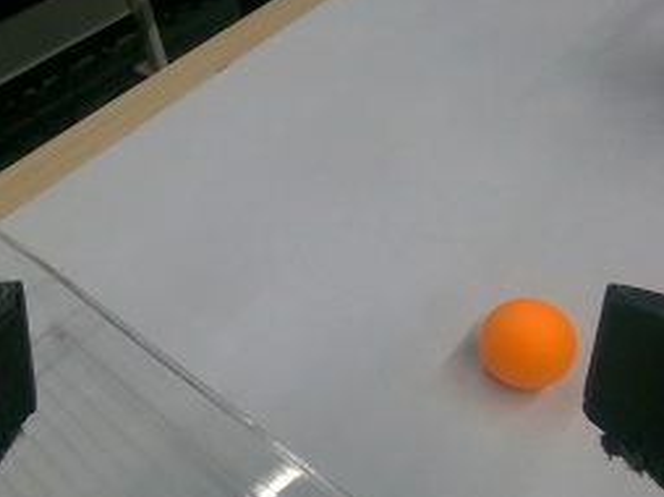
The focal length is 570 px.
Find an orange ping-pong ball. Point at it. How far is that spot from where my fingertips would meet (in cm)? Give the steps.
Where the fingertips would meet: pixel (307, 302), depth ~ 11.4 cm
Orange ping-pong ball: pixel (526, 336), depth ~ 24.3 cm
Ahead = object depth - fingertip depth = 24.3 - 11.4 = 12.9 cm
Right of the fingertips ~ 10.5 cm
Down from the fingertips ~ 2.3 cm
Straight-line distance = sqrt(ahead**2 + right**2 + down**2) = sqrt(12.9**2 + 10.5**2 + 2.3**2) = 16.8 cm
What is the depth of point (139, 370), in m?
0.310
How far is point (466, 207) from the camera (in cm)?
35.3
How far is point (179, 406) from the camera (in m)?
0.289
